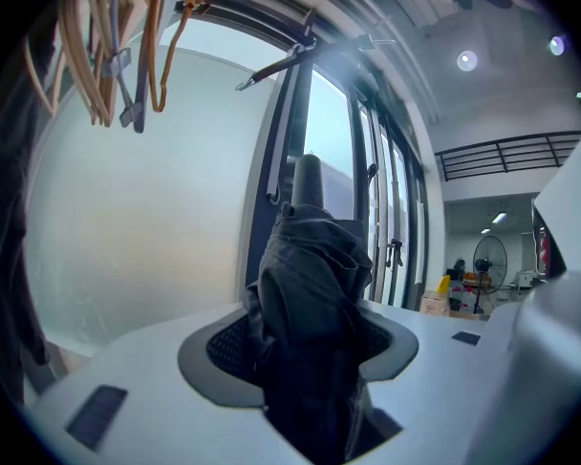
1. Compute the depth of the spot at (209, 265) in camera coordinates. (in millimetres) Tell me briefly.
Close to 365 mm.
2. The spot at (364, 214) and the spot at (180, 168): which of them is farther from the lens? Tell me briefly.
That's the spot at (180, 168).
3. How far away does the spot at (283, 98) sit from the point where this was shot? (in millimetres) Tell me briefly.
The spot at (283, 98) sits about 395 mm away.
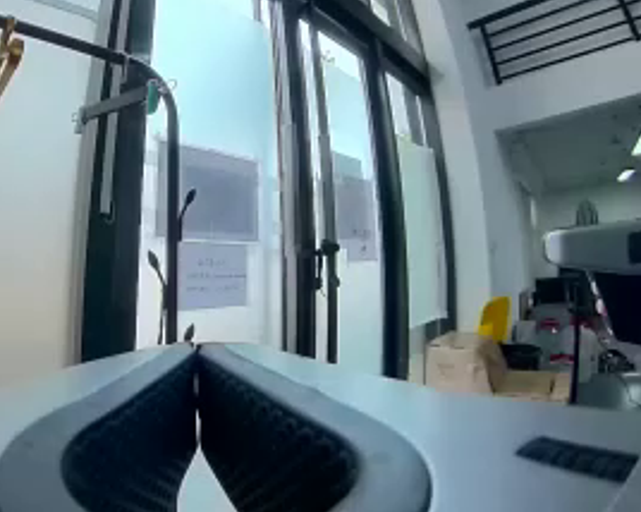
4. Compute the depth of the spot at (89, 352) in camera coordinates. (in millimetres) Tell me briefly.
Close to 725 mm.
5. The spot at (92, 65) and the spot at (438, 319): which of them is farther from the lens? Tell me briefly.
That's the spot at (438, 319).
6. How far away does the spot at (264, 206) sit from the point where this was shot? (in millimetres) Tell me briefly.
The spot at (264, 206) sits about 1293 mm away.
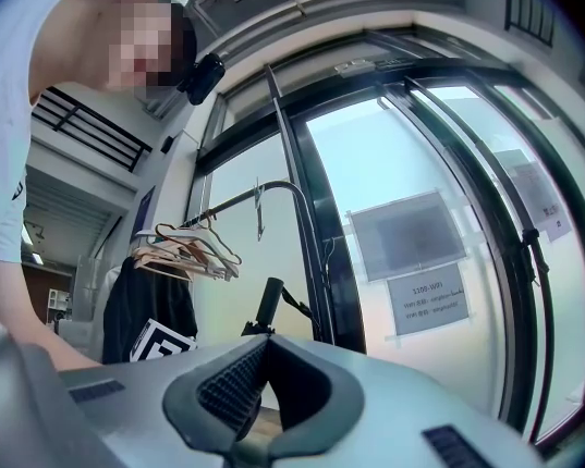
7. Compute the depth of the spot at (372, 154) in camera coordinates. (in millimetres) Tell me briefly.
Close to 783 mm.
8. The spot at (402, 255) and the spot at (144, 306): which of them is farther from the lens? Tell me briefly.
That's the spot at (402, 255).
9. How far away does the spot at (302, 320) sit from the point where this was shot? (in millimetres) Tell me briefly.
The spot at (302, 320) sits about 632 mm away.
